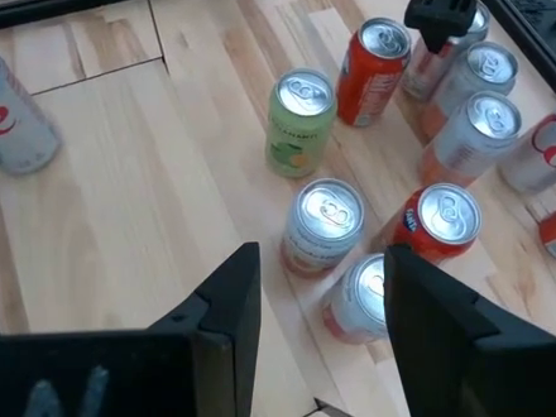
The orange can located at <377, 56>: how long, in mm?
About 130 millimeters.
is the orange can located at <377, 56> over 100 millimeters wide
Nope.
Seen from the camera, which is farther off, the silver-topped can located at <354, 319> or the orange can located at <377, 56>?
The orange can.
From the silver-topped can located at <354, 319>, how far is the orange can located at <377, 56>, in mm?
About 248 millimeters.
